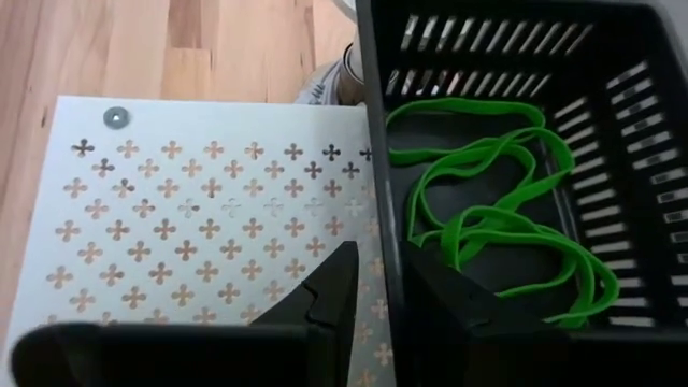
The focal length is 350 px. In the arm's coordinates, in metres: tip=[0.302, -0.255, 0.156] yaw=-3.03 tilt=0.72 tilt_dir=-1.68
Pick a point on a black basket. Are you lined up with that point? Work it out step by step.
Black basket: pixel (578, 58)
Going straight down, the gripper lands at: (358, 265)
Gap right in the picture ≈ 0.091 m
Gap up in the picture ≈ 0.087 m
Picture right, in the arm's axes = (cos(yaw), sin(yaw)) = (cos(-3.03), sin(-3.03)) = (-0.994, -0.111)
Picture up, in the arm's axes = (-sin(yaw), cos(yaw)) = (0.111, -0.994)
Move = gap right * picture right + gap up * picture up = 0.091 * (-0.994, -0.111) + 0.087 * (0.111, -0.994) = (-0.081, -0.097) m
Goal = tip + move = (0.302, -0.255) + (-0.081, -0.097) = (0.221, -0.352) m
Length of the move = sqrt((-0.081)^2 + (-0.097)^2) = 0.126 m
Lined up (within 0.02 m)? 0.126 >= 0.02, so no
